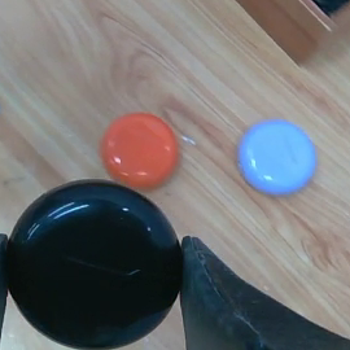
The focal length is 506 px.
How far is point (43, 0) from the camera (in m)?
0.367
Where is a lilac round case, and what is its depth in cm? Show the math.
Pixel: (277, 157)
Endpoints: (238, 157), (317, 157)
Apparent size = 317 - 238 = 79 px
Real size ≈ 5.0 cm
Depth = focal length × real size / apparent size = 506 × 5.0 / 79 = 32.0 cm
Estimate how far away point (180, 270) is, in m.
0.137
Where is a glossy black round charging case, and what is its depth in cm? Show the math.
Pixel: (92, 264)
Endpoints: (6, 265), (182, 265)
Apparent size = 182 - 6 = 176 px
Real size ≈ 4.7 cm
Depth = focal length × real size / apparent size = 506 × 4.7 / 176 = 13.5 cm
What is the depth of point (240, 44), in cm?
36.4
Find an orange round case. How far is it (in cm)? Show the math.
Pixel: (139, 149)
Endpoints: (105, 132), (176, 168)
Apparent size = √((176 - 105)² + (168 - 132)²) = 80 px
Real size ≈ 5.0 cm
Depth = focal length × real size / apparent size = 506 × 5.0 / 80 = 31.6 cm
